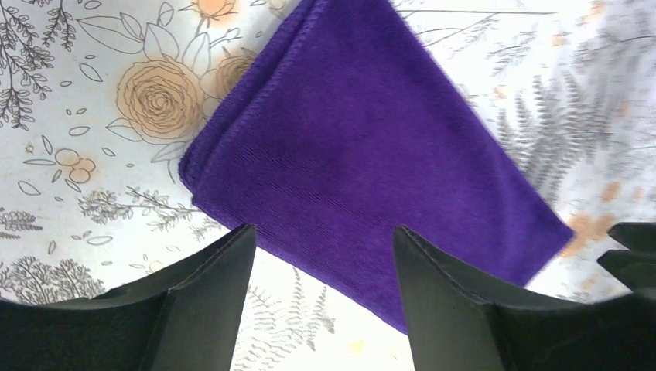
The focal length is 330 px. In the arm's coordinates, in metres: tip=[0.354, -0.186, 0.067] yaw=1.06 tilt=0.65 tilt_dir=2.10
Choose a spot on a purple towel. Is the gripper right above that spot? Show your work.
Purple towel: at (345, 150)
Going straight down, the gripper lands at: (291, 194)
Offset right in the image: about 0.034 m
Offset up in the image: about 0.025 m
Image right, in the arm's axes = (cos(yaw), sin(yaw)) = (cos(1.06), sin(1.06)) = (0.489, 0.872)
Image up, in the arm's axes = (-sin(yaw), cos(yaw)) = (-0.872, 0.489)
Move = offset right * image right + offset up * image up = 0.034 * (0.489, 0.872) + 0.025 * (-0.872, 0.489) = (-0.005, 0.042) m
Target = tip + move = (0.354, -0.186) + (-0.005, 0.042) = (0.349, -0.144) m
Length of the move = sqrt((-0.005)^2 + 0.042^2) = 0.042 m
Lined up (within 0.02 m)? 0.042 >= 0.02, so no
